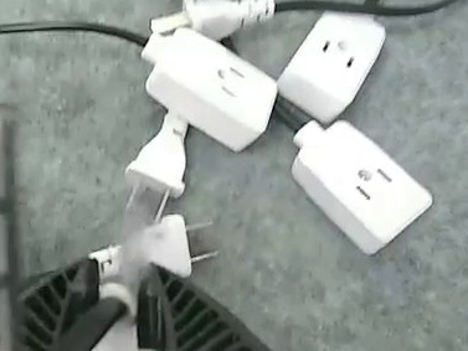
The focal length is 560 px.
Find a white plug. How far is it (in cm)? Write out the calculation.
Location: (368, 196)
Opposite edges: (302, 128), (403, 229)
Size in pixels = √((403 - 302)² + (229 - 128)²) = 143 px
Physical size ≈ 5.6 cm
Distance = focal length × physical size / size in pixels = 560 × 5.6 / 143 = 21.9 cm
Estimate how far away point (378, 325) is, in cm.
23.0
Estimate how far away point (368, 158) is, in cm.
22.6
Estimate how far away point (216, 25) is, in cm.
23.3
